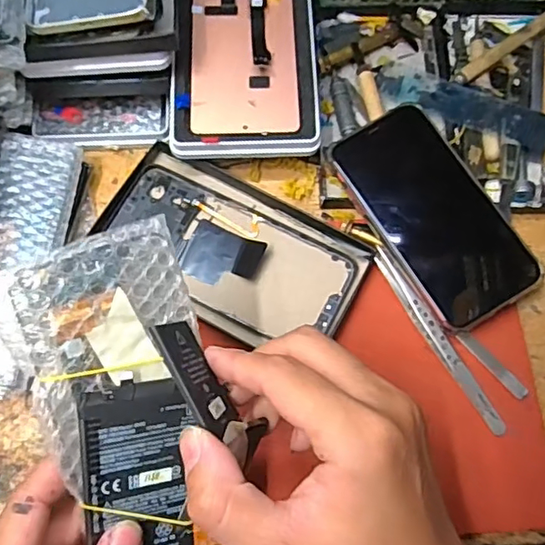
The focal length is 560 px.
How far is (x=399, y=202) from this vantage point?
371 mm

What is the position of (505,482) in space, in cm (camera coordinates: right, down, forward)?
(13.6, 12.3, 32.5)

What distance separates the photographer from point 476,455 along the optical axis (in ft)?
1.087

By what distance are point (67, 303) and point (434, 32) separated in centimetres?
35.4

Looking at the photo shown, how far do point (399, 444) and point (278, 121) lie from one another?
0.768 feet

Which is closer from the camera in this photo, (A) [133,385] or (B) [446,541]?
(B) [446,541]

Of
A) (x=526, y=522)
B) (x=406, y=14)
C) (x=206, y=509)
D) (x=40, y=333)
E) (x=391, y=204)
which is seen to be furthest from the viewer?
(x=406, y=14)

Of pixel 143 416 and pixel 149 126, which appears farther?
pixel 149 126

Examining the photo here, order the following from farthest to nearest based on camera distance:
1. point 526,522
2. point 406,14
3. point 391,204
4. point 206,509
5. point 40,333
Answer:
point 406,14, point 391,204, point 526,522, point 40,333, point 206,509

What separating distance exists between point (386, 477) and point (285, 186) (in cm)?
23.7

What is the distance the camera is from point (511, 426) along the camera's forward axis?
341 millimetres

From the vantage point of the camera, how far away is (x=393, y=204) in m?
0.371

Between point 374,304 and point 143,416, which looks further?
point 374,304

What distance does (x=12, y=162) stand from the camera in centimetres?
36.6

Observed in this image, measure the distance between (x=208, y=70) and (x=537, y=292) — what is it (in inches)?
10.53

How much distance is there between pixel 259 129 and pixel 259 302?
0.371 feet

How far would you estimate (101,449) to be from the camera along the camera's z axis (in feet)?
0.810

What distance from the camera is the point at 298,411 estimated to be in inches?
8.52

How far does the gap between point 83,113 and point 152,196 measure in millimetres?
81

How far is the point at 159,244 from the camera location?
25.6cm

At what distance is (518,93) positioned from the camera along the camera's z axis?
0.402 metres

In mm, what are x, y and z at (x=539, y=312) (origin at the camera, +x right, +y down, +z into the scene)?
(176, 27, 371)

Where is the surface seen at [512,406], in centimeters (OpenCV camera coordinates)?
(14.7, 8.3, 34.3)
